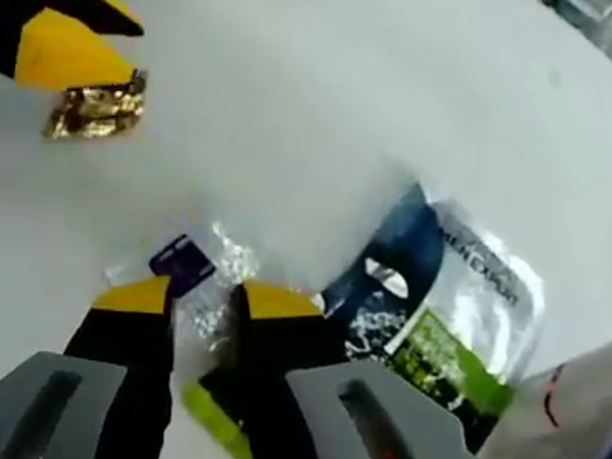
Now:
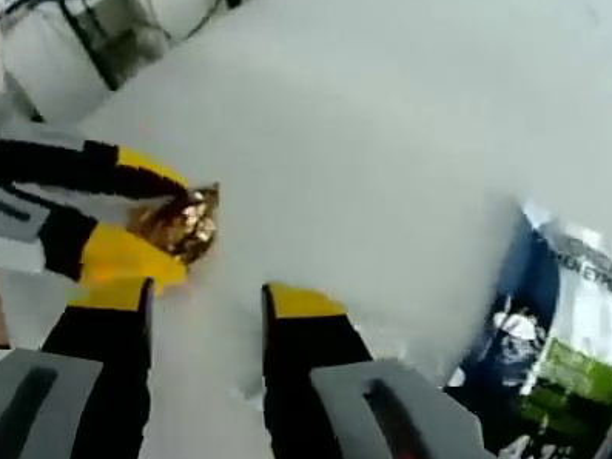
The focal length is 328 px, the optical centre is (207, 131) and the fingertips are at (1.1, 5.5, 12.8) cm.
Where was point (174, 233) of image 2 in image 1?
[105, 106]
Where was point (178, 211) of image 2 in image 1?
[110, 92]
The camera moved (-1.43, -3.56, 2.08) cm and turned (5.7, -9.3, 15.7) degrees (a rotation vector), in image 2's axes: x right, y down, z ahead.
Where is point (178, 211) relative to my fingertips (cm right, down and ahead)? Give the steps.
In image 1: (110, 92)
Lens distortion: small
Without the rotation = (110, 92) rotated by (-5.7, 9.3, -15.7) degrees = (163, 145)
Parallax in y = 145 - 211 = -66 px
Pixels from centre = 145 - 131 = 14 px
Depth = (focal length * move down - pixels from centre * move ahead) / parallax = (328 * (-3.56) - 14 * 2.08) / (-66) = (-1167.68 - 29.12) / (-66) = -1196.8 / (-66) = 18.1 cm
Right of the camera: about -1.7 cm
Down from the camera: about 4.6 cm
Offset = (right, down, depth) - fingertips = (-1.7, 4.6, 18.1) - (1.1, 5.5, 12.8) = (-2.8, -0.9, 5.3) cm
Would the fingertips close on that exact spot? no
